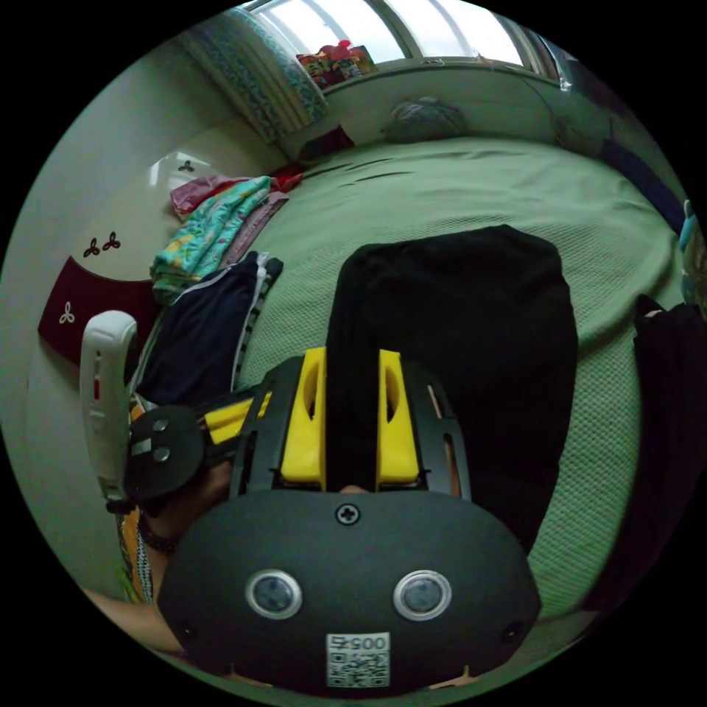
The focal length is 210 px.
Pixel <342, 216> and pixel <470, 382> differ in depth, and the closer of them is pixel <470, 382>.
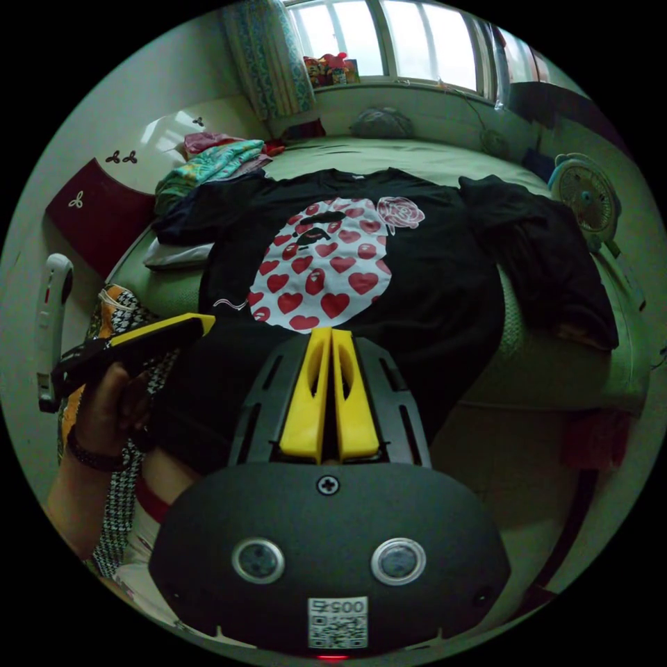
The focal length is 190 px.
Pixel <408, 281> and pixel <289, 278> differ in depth, and the closer of them is pixel <408, 281>.
